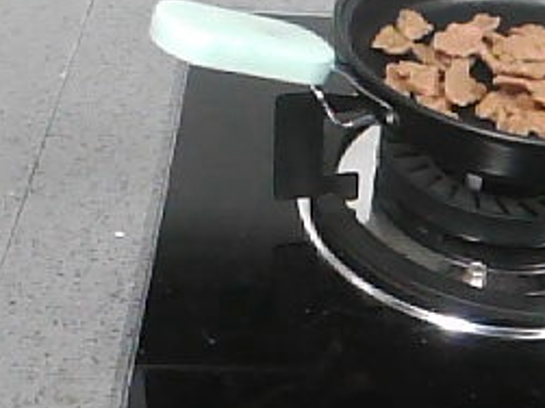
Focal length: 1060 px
Hit the meat sideways toward the nearest side edge of the frame. Which way is that, right or left?
Answer:
right
With sorted(objs, key=lambda o: -o.x), would the meat appear after or before a detection at the image's centre column?
Answer:
before
